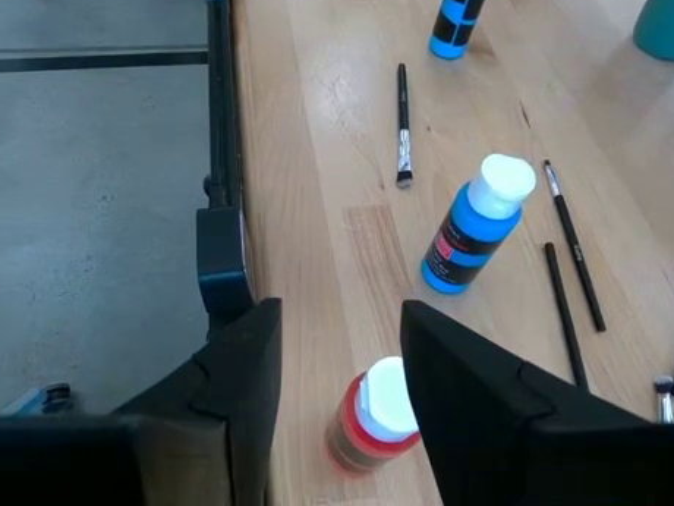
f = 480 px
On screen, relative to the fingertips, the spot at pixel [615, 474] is lower.
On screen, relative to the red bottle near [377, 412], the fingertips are higher.
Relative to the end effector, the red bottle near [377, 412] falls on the right.
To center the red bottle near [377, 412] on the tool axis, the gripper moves 1 centimeter right and 6 centimeters down.
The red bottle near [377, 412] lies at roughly 16 centimeters from the camera.
